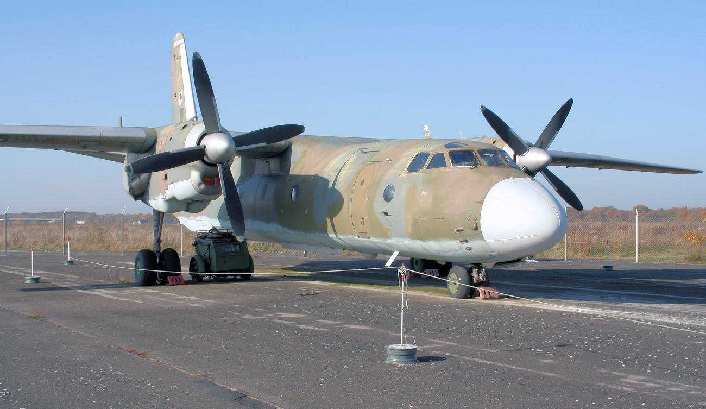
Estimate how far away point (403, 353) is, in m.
6.613
